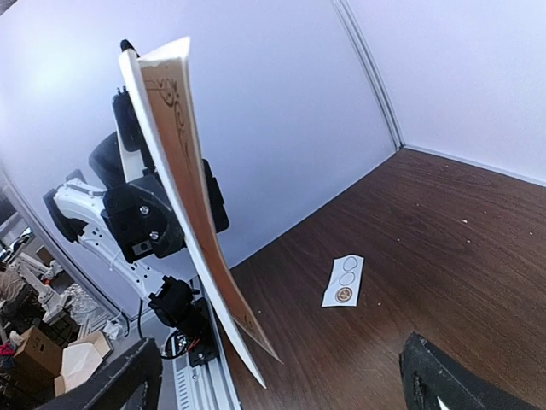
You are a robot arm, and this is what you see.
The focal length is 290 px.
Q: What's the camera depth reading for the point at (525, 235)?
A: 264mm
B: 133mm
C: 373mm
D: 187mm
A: C
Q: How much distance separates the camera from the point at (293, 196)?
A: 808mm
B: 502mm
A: A
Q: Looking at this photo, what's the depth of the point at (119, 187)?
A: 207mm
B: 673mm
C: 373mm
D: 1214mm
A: A
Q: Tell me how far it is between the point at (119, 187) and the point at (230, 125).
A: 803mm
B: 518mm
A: B
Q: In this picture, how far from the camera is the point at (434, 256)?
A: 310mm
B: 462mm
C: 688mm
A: B
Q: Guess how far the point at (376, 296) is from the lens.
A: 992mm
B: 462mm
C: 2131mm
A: B
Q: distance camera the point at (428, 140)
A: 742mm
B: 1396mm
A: A
